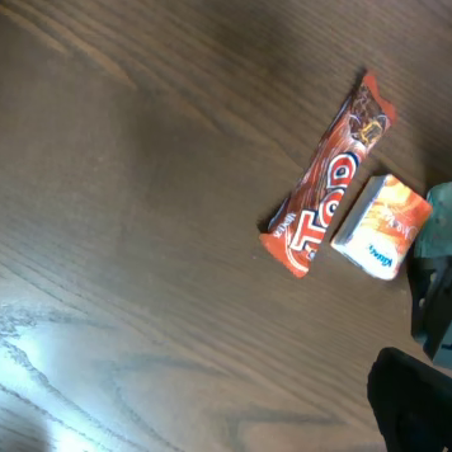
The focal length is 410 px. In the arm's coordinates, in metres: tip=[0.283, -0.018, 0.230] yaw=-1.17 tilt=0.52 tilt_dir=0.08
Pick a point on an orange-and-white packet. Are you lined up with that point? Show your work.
Orange-and-white packet: at (291, 240)
Where the gripper would land: (117, 275)
Offset right in the picture ≈ 0.137 m
Offset up in the picture ≈ 0.030 m
Picture right, in the arm's axes = (cos(yaw), sin(yaw)) = (cos(-1.17), sin(-1.17)) = (0.390, -0.921)
Picture up, in the arm's axes = (-sin(yaw), cos(yaw)) = (0.921, 0.390)
Move = offset right × picture right + offset up × picture up = 0.137 × (0.390, -0.921) + 0.030 × (0.921, 0.390) = (0.081, -0.114) m
Goal = tip + move = (0.283, -0.018) + (0.081, -0.114) = (0.364, -0.132) m
Distance to move = √(0.081² + (-0.114)²) = 0.140 m
Lined up (within 0.02 m)? 0.140 ≥ 0.02, so no
